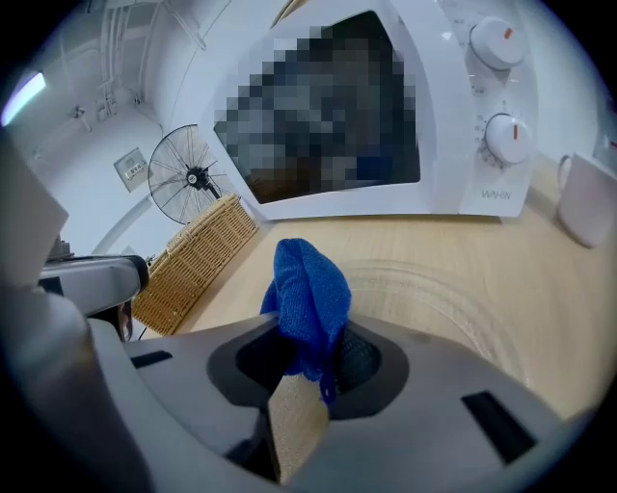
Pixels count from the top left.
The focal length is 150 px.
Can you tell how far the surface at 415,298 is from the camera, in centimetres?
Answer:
Close to 10.1 centimetres.
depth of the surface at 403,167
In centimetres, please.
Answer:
Somewhere near 12.2 centimetres.
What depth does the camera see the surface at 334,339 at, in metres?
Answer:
0.074 metres from the camera.
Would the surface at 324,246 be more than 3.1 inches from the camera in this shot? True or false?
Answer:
True
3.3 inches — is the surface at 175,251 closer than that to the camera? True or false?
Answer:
False
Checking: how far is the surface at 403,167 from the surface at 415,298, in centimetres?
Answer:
About 12.4 centimetres.
